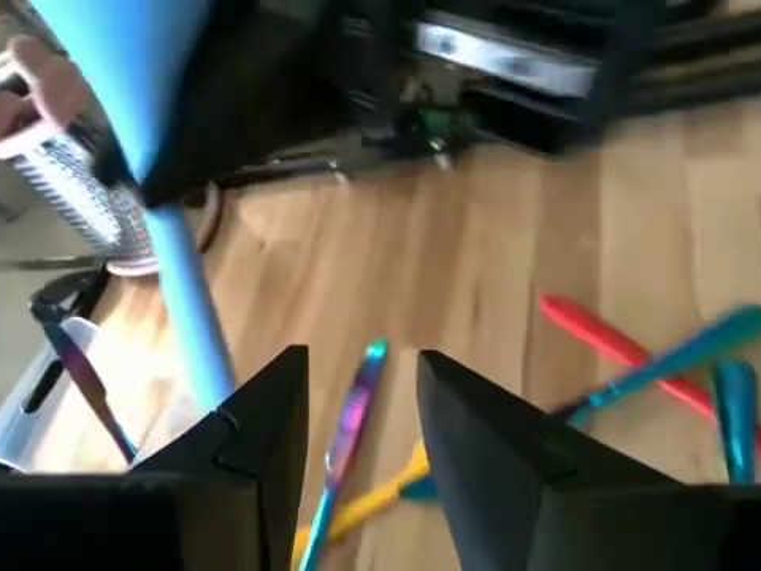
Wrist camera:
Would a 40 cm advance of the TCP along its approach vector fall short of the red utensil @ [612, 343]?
no
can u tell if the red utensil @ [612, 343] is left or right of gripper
right
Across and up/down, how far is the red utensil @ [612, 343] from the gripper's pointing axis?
right by 17.1 cm, then down by 8.2 cm
